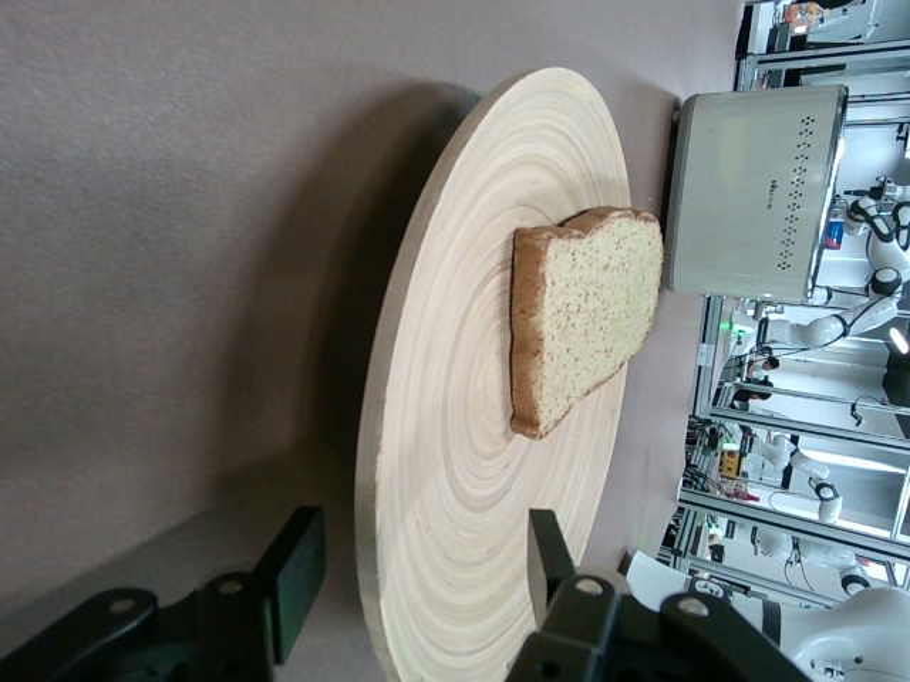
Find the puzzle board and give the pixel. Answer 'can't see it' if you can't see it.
can't see it
Where in the image do you see the toast, and how far from the camera (in inches)? Answer 'can't see it' if you can't see it.
(x=592, y=320), 12.7 inches
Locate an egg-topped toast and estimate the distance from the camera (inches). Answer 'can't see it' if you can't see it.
can't see it
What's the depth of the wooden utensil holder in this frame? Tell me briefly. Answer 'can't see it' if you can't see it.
can't see it
